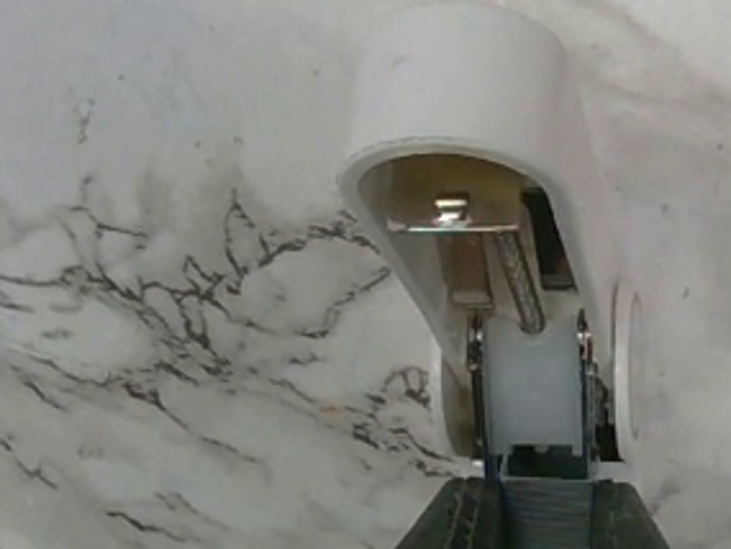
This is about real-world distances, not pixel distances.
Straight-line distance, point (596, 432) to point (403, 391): 0.04 m.
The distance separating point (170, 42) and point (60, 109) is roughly 0.02 m.
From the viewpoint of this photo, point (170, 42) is 0.18 m away.
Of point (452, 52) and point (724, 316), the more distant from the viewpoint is point (724, 316).
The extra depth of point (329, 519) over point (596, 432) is 0.04 m.
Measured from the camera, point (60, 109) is 0.19 m away.
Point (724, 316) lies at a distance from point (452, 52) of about 0.08 m.
